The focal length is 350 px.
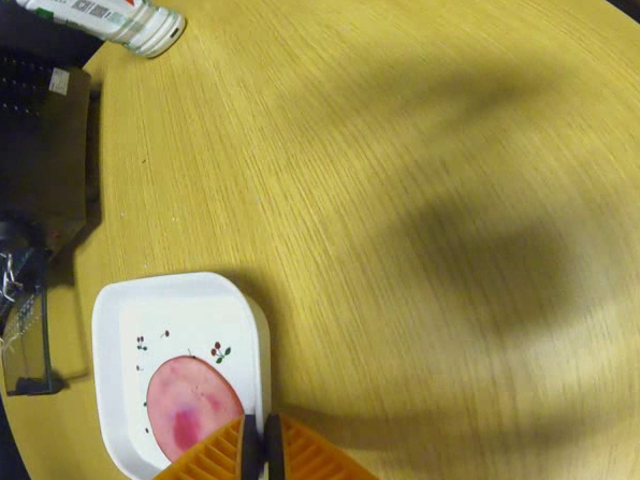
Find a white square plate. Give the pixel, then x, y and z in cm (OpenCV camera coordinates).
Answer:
(171, 329), at (-8.8, 6.0, 19.0)

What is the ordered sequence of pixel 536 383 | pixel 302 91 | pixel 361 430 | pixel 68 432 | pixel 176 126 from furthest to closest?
1. pixel 68 432
2. pixel 176 126
3. pixel 302 91
4. pixel 361 430
5. pixel 536 383

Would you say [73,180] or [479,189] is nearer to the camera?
[479,189]

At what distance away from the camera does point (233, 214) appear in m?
0.194

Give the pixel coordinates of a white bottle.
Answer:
(96, 9)

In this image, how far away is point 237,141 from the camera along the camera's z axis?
199 millimetres

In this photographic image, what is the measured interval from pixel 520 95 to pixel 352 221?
0.358 feet

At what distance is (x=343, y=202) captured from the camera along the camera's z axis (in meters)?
0.164

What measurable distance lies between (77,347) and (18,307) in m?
0.088

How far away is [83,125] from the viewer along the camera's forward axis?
0.913ft

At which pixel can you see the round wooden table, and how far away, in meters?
(450, 199), 0.141 meters

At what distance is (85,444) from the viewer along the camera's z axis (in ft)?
0.851

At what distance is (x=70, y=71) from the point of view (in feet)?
0.934

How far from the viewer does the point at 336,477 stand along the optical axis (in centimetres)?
8.5

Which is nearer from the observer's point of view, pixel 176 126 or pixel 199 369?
pixel 199 369

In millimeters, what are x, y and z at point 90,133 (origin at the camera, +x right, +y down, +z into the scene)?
(-239, -142, 306)

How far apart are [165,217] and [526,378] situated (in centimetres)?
23.2

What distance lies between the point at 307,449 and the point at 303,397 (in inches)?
2.13

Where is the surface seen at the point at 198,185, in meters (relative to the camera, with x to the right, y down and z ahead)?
(-0.075, -0.041, 0.210)

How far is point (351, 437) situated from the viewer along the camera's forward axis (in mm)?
145
